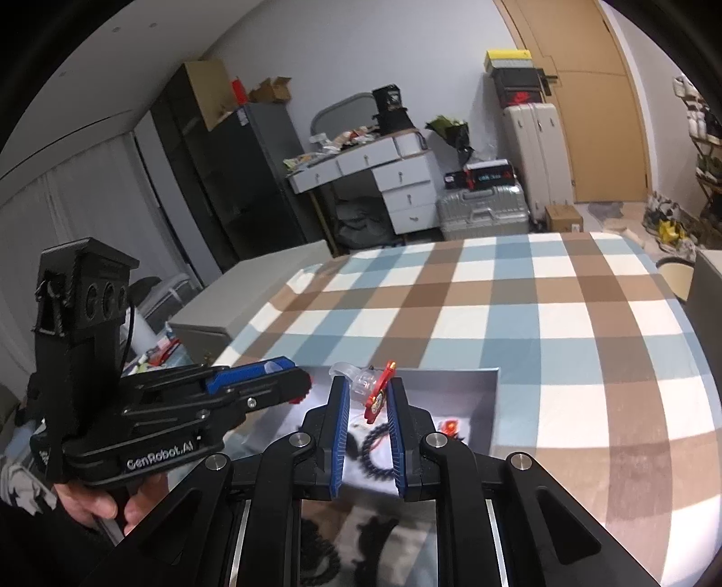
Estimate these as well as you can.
### Find the depth of the spot at (x=554, y=289). In cm, please. No need to be exact. Digits only.
30

### hey which is further back, the spot at (x=396, y=284) or the spot at (x=548, y=126)
spot at (x=548, y=126)

### How much distance separates the camera from the spot at (x=223, y=187)? In cm, please. No need to be exact. Digits only.
197

### Looking at this photo, would you say the spot at (x=300, y=285) is nearer to the camera than the spot at (x=588, y=190)?
yes

### how far apart the spot at (x=554, y=289) and the spot at (x=396, y=284)
In cm, please. No need to be exact. Digits only.
25

### Compute the depth of the spot at (x=246, y=162) in camera coordinates. In cm, please. No need to be exact. Digits only.
173

### What's the distance between the spot at (x=548, y=126) and the spot at (x=246, y=162)? In cm, please. No need to be exact. Digits only.
200

